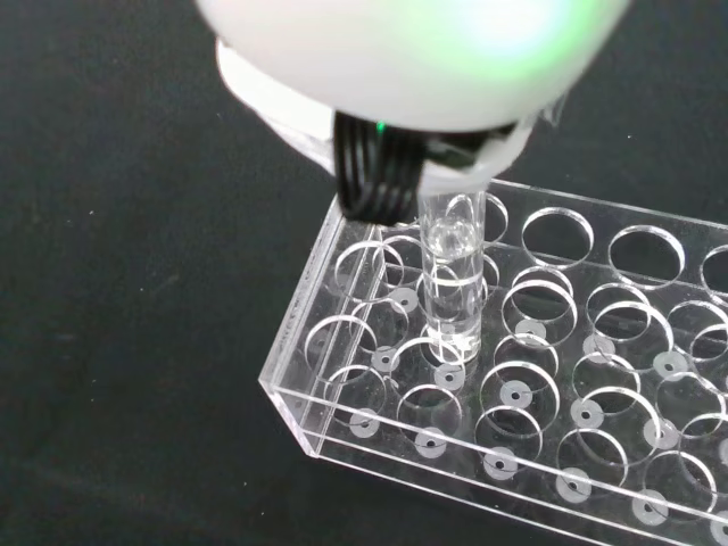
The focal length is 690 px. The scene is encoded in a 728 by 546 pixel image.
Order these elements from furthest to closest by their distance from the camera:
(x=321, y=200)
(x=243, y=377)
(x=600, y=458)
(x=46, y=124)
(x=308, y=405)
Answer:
(x=46, y=124) > (x=321, y=200) > (x=243, y=377) > (x=600, y=458) > (x=308, y=405)

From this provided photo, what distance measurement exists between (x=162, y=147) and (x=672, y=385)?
233mm

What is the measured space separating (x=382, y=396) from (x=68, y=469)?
0.375 feet

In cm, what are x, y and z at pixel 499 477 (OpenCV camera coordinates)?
(4.4, 6.8, 23.3)

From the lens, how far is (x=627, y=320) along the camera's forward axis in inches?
9.97

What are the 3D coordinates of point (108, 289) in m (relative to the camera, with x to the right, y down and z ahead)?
(-0.105, 0.006, 0.284)

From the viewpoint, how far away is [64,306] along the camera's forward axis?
0.923 feet

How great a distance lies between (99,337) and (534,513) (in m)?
0.174

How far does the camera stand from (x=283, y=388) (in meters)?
0.184

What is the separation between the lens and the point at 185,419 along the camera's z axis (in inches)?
10.02

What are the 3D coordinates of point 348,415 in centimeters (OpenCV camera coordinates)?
(-0.7, 5.0, 24.7)

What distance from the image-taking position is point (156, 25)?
14.05 inches

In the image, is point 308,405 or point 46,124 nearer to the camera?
point 308,405

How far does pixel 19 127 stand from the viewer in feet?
1.083

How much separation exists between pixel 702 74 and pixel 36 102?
30.9cm

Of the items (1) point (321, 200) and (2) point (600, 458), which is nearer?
(2) point (600, 458)

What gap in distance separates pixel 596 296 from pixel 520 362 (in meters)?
0.039

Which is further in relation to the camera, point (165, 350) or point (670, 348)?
point (165, 350)

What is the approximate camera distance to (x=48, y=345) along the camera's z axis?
27.3cm

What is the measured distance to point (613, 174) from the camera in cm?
29.1

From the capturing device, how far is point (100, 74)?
34.3 cm

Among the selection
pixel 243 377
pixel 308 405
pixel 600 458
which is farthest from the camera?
pixel 243 377
